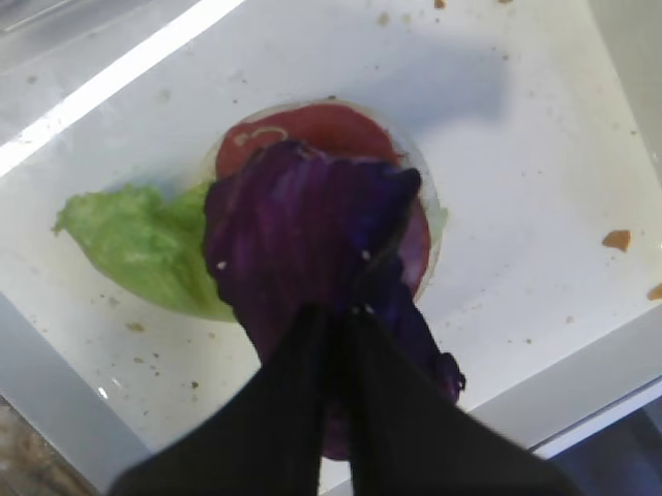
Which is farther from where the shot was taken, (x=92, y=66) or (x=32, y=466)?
(x=32, y=466)

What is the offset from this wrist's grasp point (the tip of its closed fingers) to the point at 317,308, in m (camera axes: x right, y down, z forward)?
(-0.004, -0.009, -0.008)

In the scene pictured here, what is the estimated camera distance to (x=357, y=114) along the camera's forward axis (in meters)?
0.158

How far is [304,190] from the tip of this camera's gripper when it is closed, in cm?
3.9

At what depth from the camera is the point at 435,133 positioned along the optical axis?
7.26 inches

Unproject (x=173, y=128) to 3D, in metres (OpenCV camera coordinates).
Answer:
(-0.055, -0.033, 0.176)

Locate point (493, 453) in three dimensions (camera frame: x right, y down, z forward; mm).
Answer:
(19, 27, 60)

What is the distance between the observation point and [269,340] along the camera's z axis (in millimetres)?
134

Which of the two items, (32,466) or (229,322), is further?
(32,466)

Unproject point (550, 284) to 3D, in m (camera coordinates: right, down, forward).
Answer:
(0.089, 0.025, 0.208)

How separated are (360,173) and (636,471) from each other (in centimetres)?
21.0

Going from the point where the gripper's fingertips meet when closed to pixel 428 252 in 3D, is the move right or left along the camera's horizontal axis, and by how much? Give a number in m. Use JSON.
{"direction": "right", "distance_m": 0.030}

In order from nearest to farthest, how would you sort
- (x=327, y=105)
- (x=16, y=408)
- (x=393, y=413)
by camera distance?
(x=393, y=413)
(x=327, y=105)
(x=16, y=408)

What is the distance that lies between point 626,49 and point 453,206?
0.259 feet

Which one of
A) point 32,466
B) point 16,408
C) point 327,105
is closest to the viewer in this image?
point 327,105

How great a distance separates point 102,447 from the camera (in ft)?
0.673

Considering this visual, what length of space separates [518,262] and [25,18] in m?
0.195

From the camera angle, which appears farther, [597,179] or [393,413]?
[597,179]

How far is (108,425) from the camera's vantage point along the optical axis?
208 mm

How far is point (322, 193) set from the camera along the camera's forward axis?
13.1 cm

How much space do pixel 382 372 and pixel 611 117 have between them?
15.4 cm

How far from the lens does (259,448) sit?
62mm

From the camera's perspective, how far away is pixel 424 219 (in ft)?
0.519

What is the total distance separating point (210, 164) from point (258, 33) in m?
0.048

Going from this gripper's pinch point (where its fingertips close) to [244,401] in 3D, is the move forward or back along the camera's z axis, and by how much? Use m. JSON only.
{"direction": "back", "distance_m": 0.045}

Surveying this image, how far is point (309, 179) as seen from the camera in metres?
0.133

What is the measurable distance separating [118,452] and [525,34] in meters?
0.225
